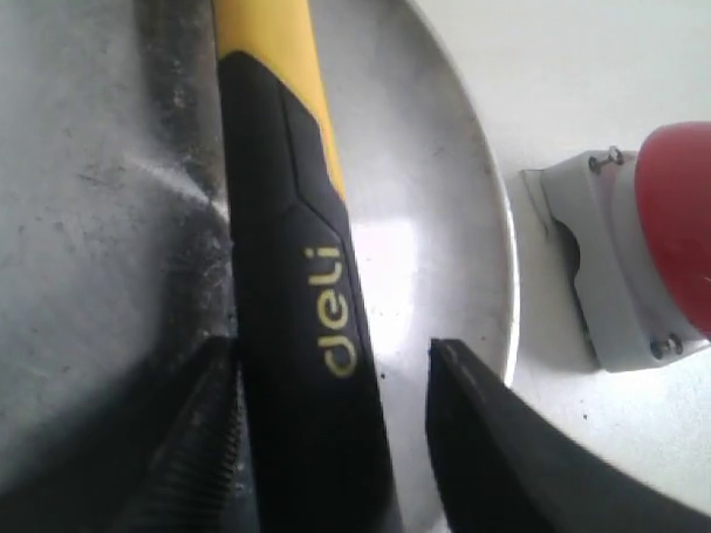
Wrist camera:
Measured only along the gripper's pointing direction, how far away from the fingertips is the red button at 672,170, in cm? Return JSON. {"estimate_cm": 10.1}
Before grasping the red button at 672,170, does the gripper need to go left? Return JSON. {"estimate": false}
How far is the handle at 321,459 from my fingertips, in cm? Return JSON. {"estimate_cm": 1.8}
